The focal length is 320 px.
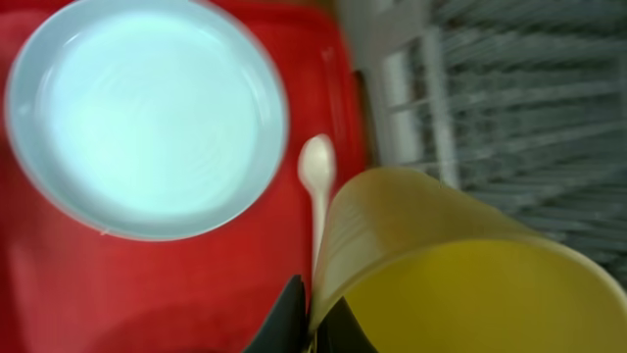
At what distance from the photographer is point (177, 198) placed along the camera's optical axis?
0.251 m

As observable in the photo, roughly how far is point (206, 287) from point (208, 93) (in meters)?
0.162

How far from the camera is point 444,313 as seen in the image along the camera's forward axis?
0.405 ft

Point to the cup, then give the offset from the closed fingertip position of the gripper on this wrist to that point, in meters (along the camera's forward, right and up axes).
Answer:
(460,265), offset (0.025, 0.057, 0.000)

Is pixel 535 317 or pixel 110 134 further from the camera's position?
pixel 110 134

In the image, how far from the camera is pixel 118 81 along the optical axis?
0.769 ft

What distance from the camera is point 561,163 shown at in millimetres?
457

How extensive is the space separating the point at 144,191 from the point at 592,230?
0.579 metres

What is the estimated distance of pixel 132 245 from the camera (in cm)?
24.2

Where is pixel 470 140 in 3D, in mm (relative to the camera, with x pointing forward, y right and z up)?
(384, 190, 45)

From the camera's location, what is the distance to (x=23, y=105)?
7.98 inches

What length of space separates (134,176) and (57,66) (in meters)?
0.089

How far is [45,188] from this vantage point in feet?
0.668

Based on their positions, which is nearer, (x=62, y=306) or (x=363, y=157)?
(x=62, y=306)

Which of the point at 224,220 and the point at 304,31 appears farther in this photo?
the point at 304,31

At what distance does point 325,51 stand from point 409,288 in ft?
0.814

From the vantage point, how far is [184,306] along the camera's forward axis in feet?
0.847

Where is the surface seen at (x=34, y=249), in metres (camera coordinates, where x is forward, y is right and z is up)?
(0.217, -0.193, -0.050)
